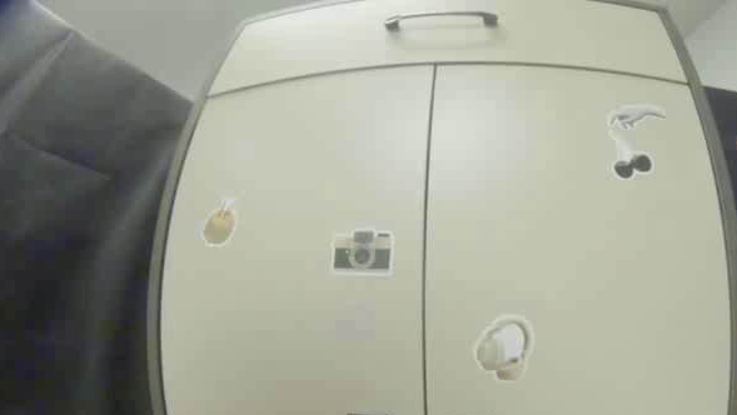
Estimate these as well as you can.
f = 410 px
How long would a straight line from the tall pale-grey double-door shoe cabinet near (446,340) to the thin dark horizontal handle near (449,15) be?
Around 14.5 inches
how far away is the tall pale-grey double-door shoe cabinet near (446,340) from the camera in this shot
Around 10.2 inches
Which of the two, the spot at pixel (466,376) or the spot at pixel (393,88), is further from the camera?
The spot at pixel (393,88)
please estimate depth for the spot at pixel (264,170)
Around 13.7 inches
